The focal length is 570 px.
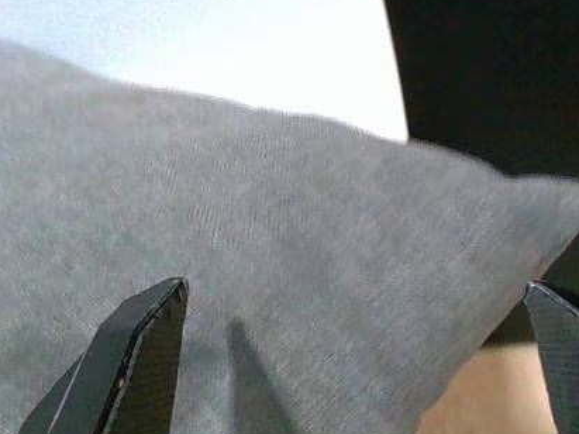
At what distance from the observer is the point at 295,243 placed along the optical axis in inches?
6.74

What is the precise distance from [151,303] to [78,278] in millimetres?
58

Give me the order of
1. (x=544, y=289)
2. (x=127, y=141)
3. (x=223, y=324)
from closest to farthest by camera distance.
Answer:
(x=544, y=289) → (x=223, y=324) → (x=127, y=141)

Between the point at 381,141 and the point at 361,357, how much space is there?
83 mm

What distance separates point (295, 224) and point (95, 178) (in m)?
0.066

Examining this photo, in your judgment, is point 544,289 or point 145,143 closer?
point 544,289

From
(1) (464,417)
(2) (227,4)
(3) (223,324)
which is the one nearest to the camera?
(3) (223,324)

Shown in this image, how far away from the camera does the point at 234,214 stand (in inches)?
6.87

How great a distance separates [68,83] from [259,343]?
152mm

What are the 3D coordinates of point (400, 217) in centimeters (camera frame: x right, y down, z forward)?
(3.6, 0.0, 18.4)

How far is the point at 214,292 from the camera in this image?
158mm

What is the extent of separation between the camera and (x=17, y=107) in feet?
0.764

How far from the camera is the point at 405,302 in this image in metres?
0.169

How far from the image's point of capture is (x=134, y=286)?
0.147 metres

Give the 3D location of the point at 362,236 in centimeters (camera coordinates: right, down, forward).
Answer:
(2.3, 0.6, 17.8)

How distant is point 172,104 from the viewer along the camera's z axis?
22.6cm

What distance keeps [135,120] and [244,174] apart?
56mm

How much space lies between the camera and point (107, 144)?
0.662 ft

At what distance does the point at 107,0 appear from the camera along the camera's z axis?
0.331 meters

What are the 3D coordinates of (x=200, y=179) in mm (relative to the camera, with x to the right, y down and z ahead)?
(-28, -12, 184)

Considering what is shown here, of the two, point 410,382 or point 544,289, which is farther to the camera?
point 410,382

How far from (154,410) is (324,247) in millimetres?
90
